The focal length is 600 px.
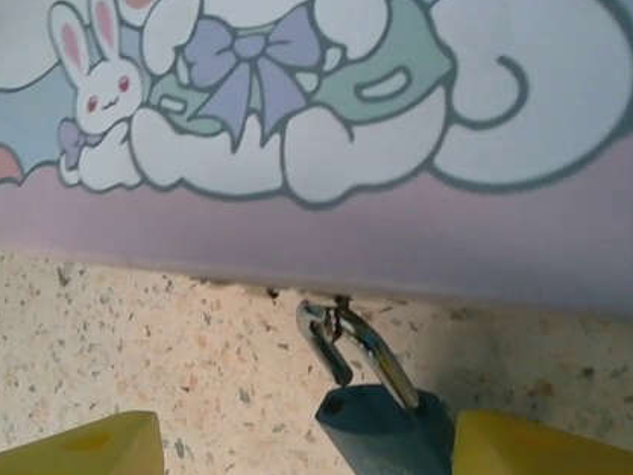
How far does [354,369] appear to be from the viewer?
13.7cm

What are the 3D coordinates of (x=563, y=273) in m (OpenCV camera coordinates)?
(0.020, 0.003, 0.050)

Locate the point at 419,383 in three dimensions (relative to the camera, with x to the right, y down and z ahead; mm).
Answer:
(23, 32, 132)

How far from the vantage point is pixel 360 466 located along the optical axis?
0.111m

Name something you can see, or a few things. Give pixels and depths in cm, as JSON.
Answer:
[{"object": "tin", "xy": [311, 78], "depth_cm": 6.4}, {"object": "padlock", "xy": [387, 445], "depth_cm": 10.4}]

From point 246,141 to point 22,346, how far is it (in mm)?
171

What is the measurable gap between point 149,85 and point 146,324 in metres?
0.112

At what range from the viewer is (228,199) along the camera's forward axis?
2.68 inches

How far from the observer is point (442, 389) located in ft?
0.426

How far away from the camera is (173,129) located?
7.4cm

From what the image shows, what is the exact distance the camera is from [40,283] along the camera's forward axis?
0.202 meters

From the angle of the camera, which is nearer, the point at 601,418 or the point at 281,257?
the point at 281,257

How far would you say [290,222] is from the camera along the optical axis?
0.209 feet

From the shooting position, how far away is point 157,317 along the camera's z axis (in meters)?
0.173

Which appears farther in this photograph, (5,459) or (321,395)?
(321,395)

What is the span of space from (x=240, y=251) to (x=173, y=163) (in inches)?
0.61

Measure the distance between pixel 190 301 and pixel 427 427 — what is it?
0.282ft

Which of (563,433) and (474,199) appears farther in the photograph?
(563,433)
